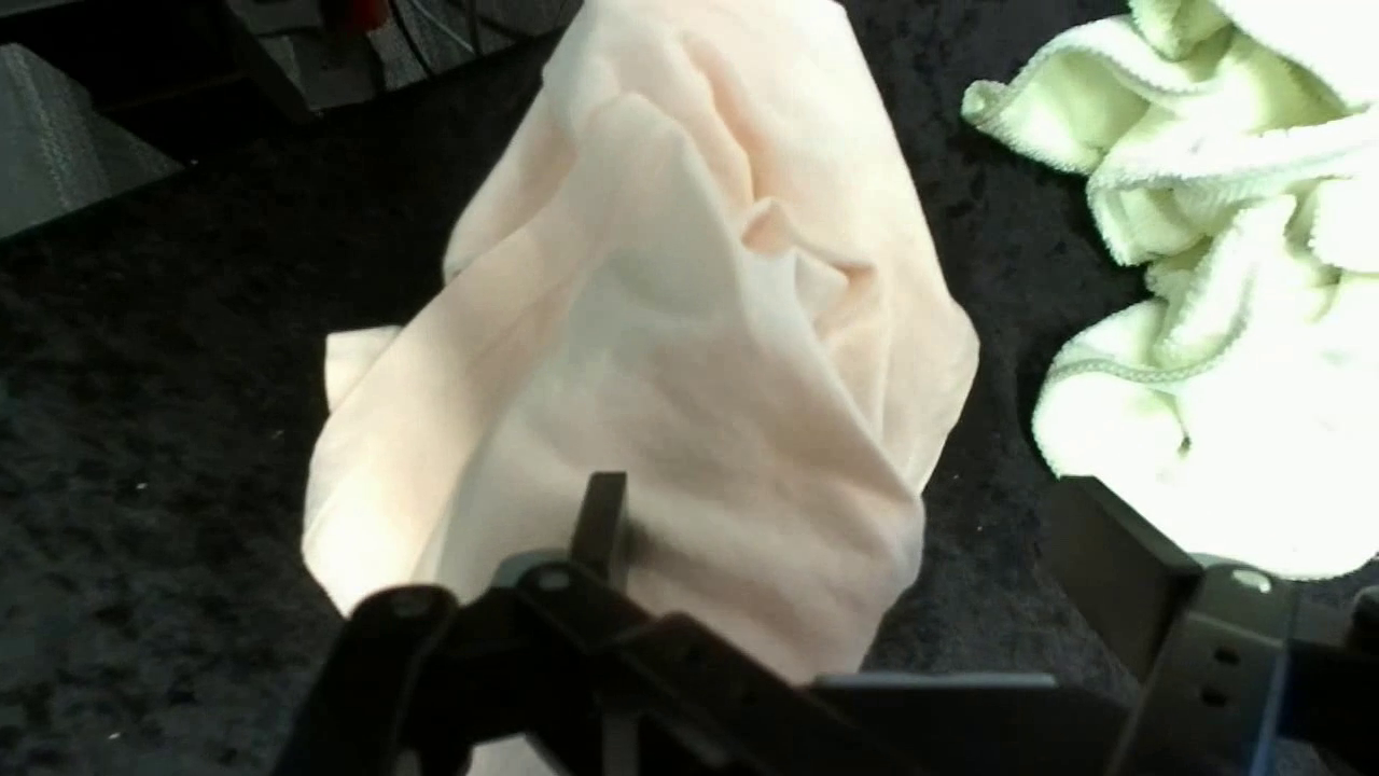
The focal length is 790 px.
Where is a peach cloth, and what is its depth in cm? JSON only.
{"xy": [690, 356], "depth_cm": 17.3}
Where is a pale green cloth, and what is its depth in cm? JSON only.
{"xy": [1208, 205], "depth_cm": 22.6}
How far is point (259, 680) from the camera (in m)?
0.230
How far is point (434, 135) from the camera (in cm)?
23.5
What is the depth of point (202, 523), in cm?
22.8
